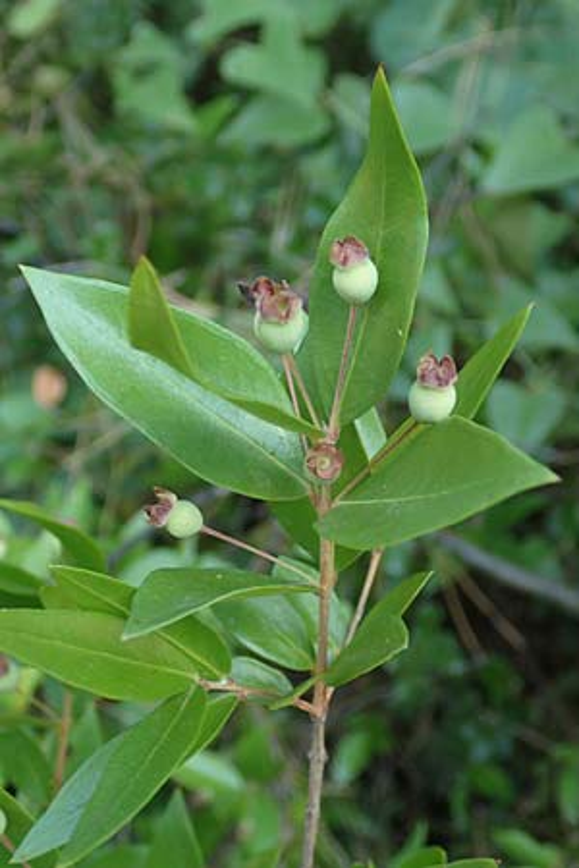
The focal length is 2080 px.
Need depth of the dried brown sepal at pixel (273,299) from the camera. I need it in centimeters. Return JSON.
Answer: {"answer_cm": 24.5}
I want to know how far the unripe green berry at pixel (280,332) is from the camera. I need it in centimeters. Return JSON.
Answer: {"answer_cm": 24.6}
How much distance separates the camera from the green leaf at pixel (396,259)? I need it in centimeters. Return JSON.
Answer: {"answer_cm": 25.5}
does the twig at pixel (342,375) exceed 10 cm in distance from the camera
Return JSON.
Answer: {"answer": true}
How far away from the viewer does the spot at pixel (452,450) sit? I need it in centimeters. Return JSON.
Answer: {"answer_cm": 23.4}
